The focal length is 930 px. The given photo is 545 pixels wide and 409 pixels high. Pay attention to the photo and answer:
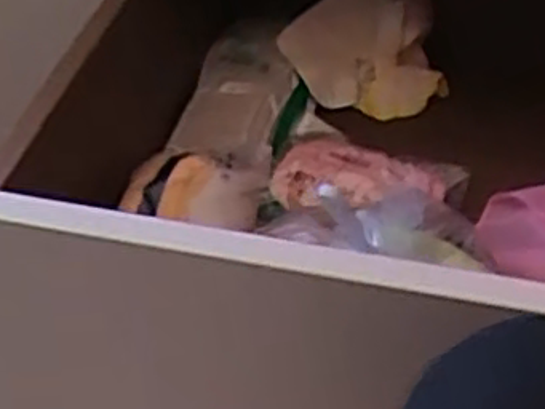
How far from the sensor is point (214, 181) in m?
0.719

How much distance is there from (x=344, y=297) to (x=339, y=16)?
48.7cm

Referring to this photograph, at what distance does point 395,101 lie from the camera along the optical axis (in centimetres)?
87.2

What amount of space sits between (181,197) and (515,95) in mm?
331

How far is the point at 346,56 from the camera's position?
88.2 cm

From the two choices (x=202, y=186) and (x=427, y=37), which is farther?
(x=427, y=37)

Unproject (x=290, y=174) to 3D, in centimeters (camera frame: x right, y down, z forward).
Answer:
(1.6, -2.5, 79.9)

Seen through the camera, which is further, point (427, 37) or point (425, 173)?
point (427, 37)

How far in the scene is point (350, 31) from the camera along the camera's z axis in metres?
0.881

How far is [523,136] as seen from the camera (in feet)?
2.761

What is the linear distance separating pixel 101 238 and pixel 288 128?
0.380m

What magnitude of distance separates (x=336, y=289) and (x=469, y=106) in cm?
44.3

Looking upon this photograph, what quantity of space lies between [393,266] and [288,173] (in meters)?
0.364

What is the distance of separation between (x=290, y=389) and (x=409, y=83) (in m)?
0.404

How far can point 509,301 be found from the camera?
0.430 m

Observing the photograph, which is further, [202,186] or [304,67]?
[304,67]

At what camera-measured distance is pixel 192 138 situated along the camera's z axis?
0.843 m

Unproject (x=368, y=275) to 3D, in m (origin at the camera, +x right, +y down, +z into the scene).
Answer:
(0.046, 0.034, 0.442)

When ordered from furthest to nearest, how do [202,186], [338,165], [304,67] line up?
[304,67]
[338,165]
[202,186]

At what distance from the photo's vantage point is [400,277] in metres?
0.437

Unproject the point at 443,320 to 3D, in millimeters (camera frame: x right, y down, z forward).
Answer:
(82, 56, 443)

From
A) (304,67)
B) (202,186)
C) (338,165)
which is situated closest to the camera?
(202,186)

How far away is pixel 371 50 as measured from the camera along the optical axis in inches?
34.58
